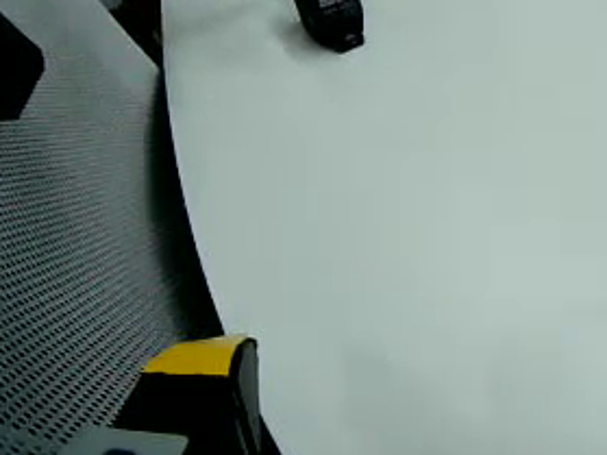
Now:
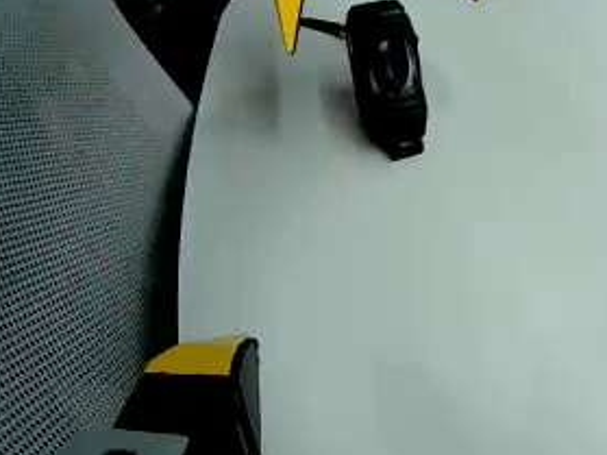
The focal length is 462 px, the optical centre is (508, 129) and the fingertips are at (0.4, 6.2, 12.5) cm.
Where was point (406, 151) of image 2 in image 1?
[351, 43]
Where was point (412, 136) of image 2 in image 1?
[354, 30]
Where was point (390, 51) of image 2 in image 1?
out of view
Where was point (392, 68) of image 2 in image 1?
out of view
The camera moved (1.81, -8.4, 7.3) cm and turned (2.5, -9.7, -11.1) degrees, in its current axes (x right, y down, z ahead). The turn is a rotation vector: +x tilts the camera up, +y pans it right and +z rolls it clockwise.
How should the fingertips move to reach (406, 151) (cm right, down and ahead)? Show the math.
Match in image 1: (351, 43)
Lens distortion: small
With the camera's turn undone = (351, 43) rotated by (-2.5, 9.7, 11.1) degrees = (451, 47)
Disparity in y = 47 - 151 = -104 px
Pixels from centre = 47 - 129 = -82 px
Depth = (focal length * move down - pixels from centre * move ahead) / disparity = (462 * (-8.4) - (-82) * 7.3) / (-104) = (-3880.8 - (-598.6)) / (-104) = -3282.2 / (-104) = 31.6 cm
Right of the camera = (x - centre x) * depth / focal length = (406 - 508) * 31.6 / 462 = -7.0 cm
Down from the camera = (y - centre y) * depth / focal length = (151 - 129) * 31.6 / 462 = 1.5 cm
Offset = (right, down, depth) - fingertips = (-7.0, 1.5, 31.6) - (0.4, 6.2, 12.5) = (-7.4, -4.7, 19.1) cm
Between the fingers? no
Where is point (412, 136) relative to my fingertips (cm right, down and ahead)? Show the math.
Match in image 1: (354, 30)
Lens distortion: small
With the camera's turn undone = (354, 30) rotated by (-2.5, 9.7, 11.1) degrees = (456, 35)
Disparity in y = 35 - 136 = -101 px
Pixels from centre = 35 - 129 = -94 px
Depth = (focal length * move down - pixels from centre * move ahead) / disparity = (462 * (-8.4) - (-94) * 7.3) / (-101) = (-3880.8 - (-686.2)) / (-101) = -3194.6 / (-101) = 31.6 cm
Right of the camera = (x - centre x) * depth / focal length = (412 - 508) * 31.6 / 462 = -6.6 cm
Down from the camera = (y - centre y) * depth / focal length = (136 - 129) * 31.6 / 462 = 0.5 cm
Offset = (right, down, depth) - fingertips = (-6.6, 0.5, 31.6) - (0.4, 6.2, 12.5) = (-7.0, -5.7, 19.1) cm
Between the fingers? no
